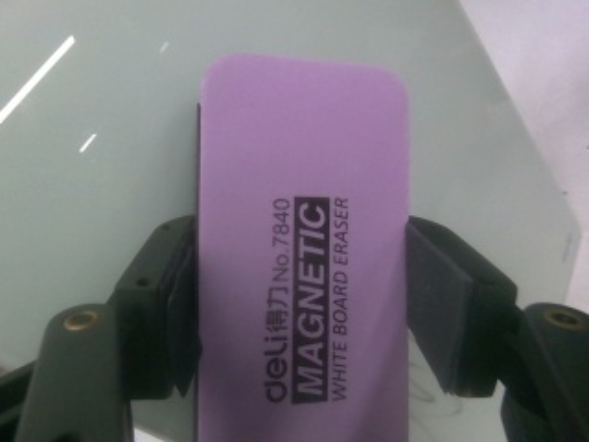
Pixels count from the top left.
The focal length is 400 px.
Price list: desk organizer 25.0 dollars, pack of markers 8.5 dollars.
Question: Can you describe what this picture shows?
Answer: A purple magnetic whiteboard eraser sits between two dark gripper fingers, above a smooth, pale grey-green surface.

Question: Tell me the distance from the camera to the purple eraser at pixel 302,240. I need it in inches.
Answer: 3.1 inches

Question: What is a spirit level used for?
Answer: A spirit level is used to check whether a surface is perfectly horizontal or vertical.

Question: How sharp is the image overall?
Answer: Slightly soft and grainy

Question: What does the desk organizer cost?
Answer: The desk organizer costs 25.0 dollars.

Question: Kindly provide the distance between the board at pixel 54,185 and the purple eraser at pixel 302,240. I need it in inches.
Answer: 2.6 inches

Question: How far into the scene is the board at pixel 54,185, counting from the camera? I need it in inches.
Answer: 3.8 inches

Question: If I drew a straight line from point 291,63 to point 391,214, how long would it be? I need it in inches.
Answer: 1.5 inches

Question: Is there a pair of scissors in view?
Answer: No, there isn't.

